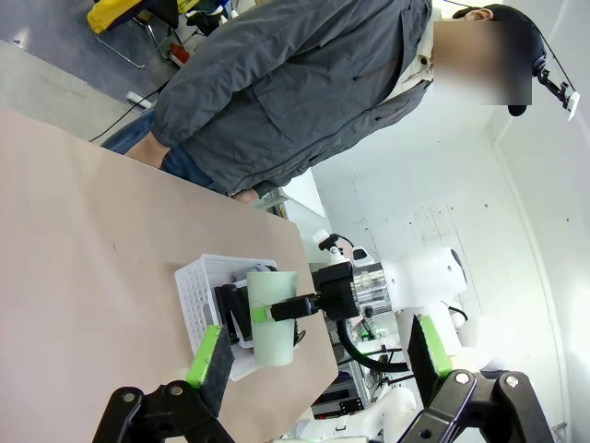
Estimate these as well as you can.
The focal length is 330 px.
Point x=558, y=394 appears at a camera distance of 285 cm.
Of point x=540, y=160 and the basket at x=195, y=297, the camera is farther from point x=540, y=160.
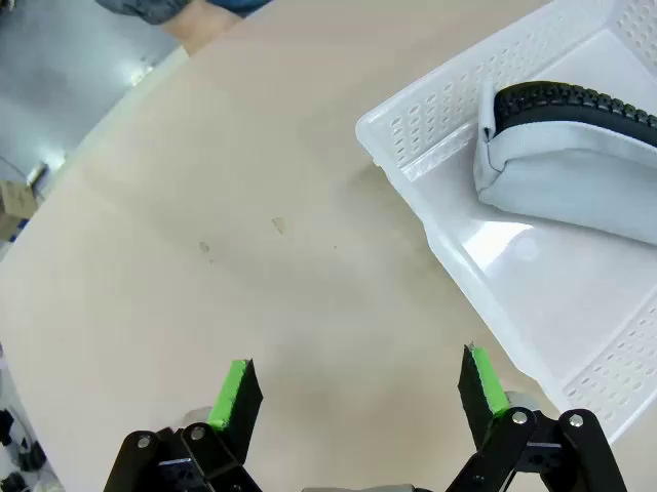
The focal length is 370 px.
Point x=462, y=457 appears at a camera distance of 22 cm.
Of point x=137, y=159 and point x=68, y=46, the camera is farther from point x=68, y=46.
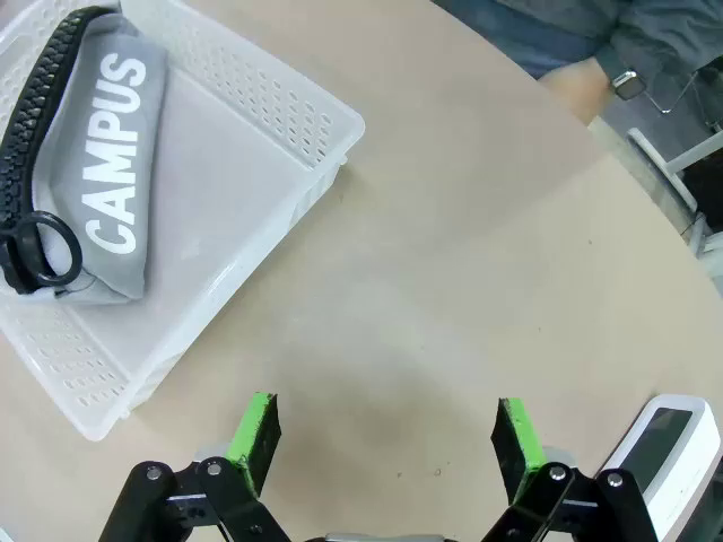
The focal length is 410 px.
The pencil case at x=112, y=158 appears at a camera distance of 23 cm.
Of the basket at x=323, y=107 and point x=271, y=19, the camera is farther from point x=271, y=19.
